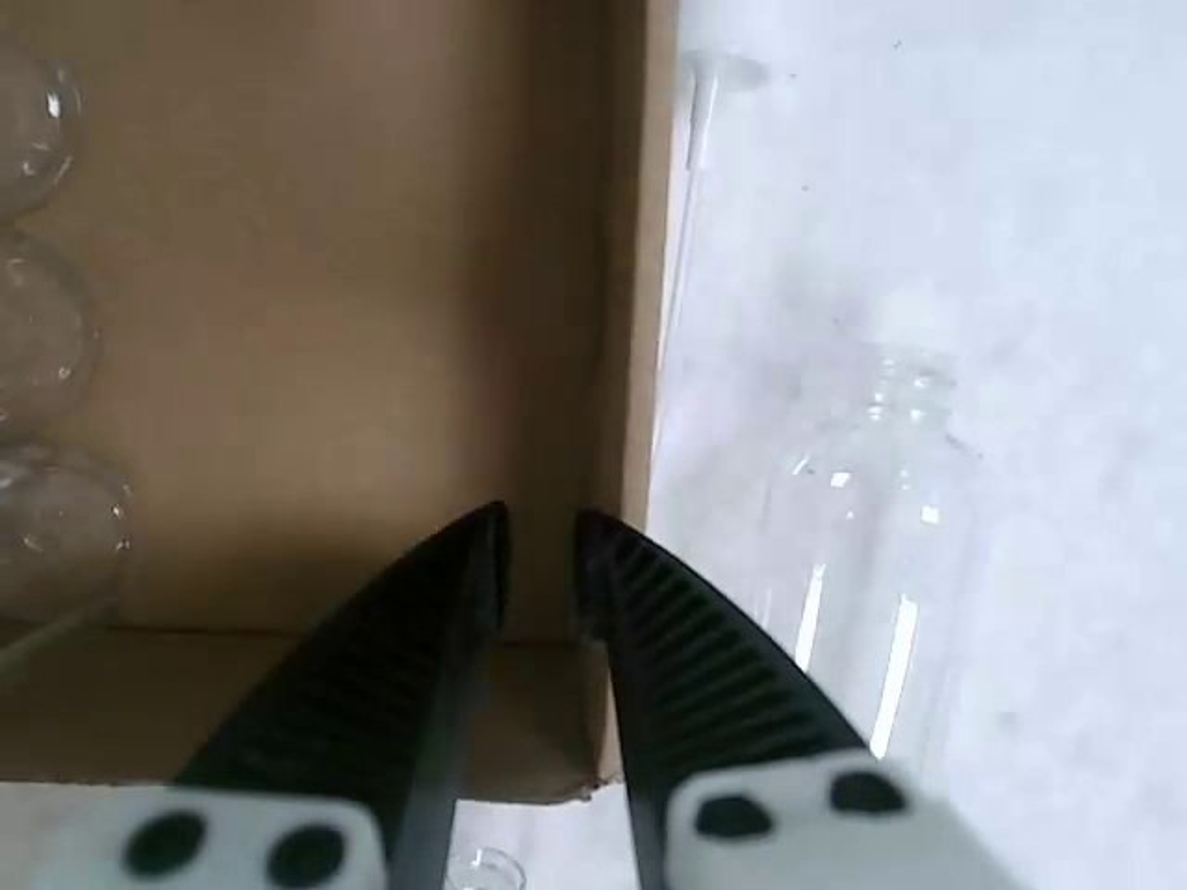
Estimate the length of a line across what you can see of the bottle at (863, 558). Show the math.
True size ≈ 4.5 cm
Edges: (768, 544), (966, 575)
Size in pixels = sqrt((966 - 768)^2 + (575 - 544)^2) = 200 px
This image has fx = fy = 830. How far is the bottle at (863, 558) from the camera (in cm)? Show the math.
Distance from the camera = focal length * true size / size in pixels = 830 * 4.5 / 200 = 18.7 cm
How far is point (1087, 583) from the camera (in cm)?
18.8
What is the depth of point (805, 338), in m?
0.178
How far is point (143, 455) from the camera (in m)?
0.179
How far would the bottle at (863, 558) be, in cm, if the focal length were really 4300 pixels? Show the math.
Distance from the camera = focal length * true size / size in pixels = 4300 * 4.5 / 200 = 96.8 cm
